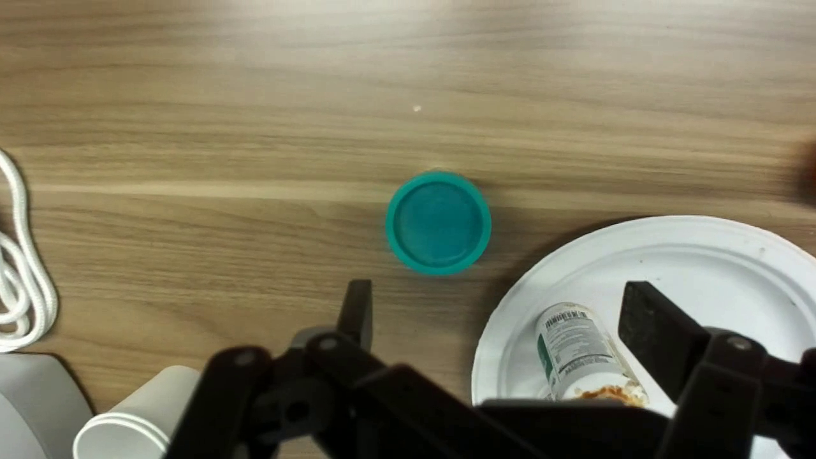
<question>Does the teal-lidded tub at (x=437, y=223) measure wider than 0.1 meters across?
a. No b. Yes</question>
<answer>a</answer>
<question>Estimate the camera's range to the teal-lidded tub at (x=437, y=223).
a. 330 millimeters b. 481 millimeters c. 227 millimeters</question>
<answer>c</answer>
